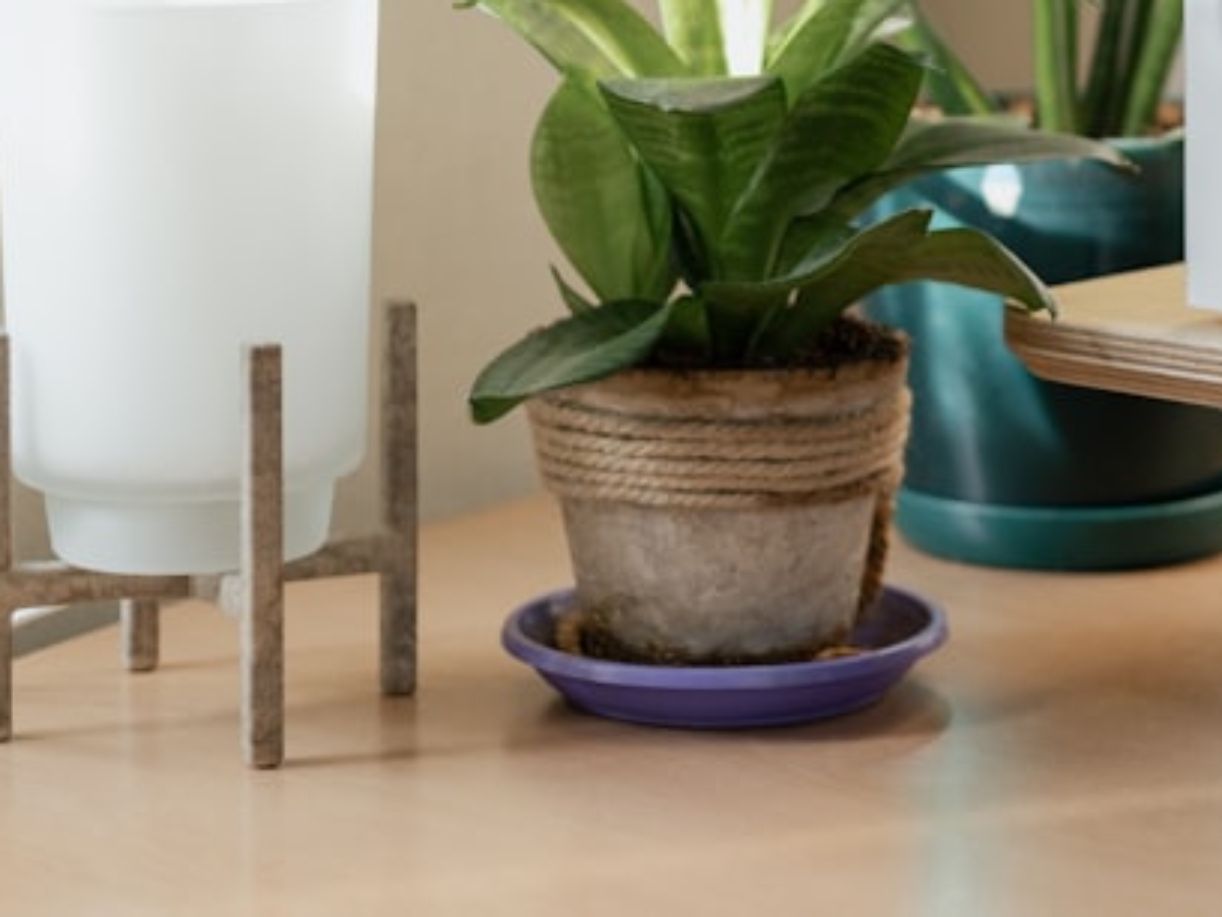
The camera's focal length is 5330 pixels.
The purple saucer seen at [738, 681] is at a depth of 148.0 cm.
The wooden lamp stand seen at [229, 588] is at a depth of 147.4 cm.
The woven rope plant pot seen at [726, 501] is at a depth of 147.4 cm.
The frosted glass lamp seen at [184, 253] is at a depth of 145.0 cm.
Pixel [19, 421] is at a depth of 146.9 cm.
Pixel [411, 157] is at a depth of 175.1 cm.
